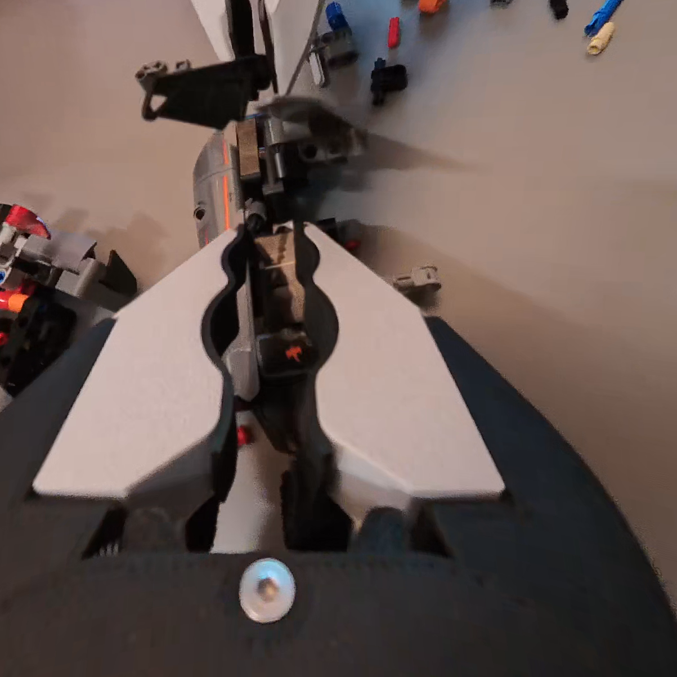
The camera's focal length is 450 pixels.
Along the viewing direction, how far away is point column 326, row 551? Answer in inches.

6.2 in

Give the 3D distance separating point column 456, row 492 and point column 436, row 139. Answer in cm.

15.7 cm

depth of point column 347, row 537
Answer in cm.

15.8 cm

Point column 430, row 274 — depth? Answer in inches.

6.3 in

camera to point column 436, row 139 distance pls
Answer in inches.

7.3 in

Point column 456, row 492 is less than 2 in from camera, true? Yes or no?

no

